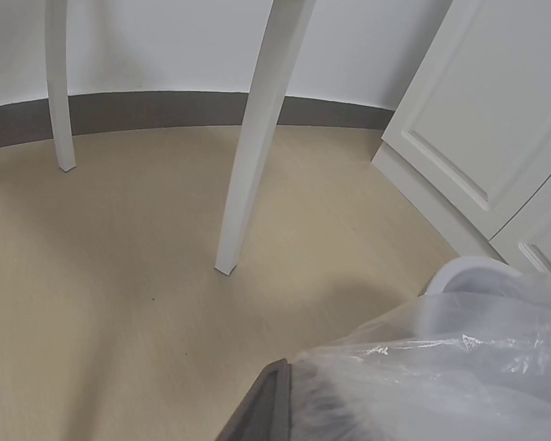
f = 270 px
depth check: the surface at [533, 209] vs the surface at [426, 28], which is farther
surface at [426, 28]
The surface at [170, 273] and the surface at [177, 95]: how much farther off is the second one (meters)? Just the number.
0.213
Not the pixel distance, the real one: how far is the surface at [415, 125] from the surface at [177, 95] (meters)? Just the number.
0.592
